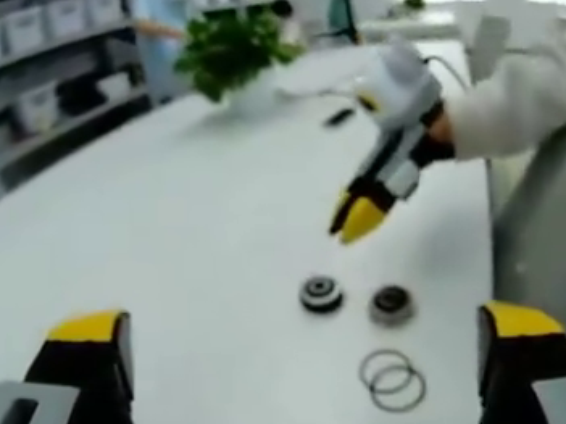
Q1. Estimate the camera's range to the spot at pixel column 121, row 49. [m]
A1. Looks like 2.575 m.

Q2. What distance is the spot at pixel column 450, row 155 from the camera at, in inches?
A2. 12.5 in.

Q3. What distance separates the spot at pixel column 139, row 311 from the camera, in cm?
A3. The camera is 37.5 cm from the spot at pixel column 139, row 311.

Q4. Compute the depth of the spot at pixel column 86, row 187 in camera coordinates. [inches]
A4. I'd estimate 29.0 in.

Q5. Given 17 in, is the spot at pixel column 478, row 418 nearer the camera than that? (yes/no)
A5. yes

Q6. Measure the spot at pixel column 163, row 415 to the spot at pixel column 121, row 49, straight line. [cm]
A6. Best guess: 312.0 cm.

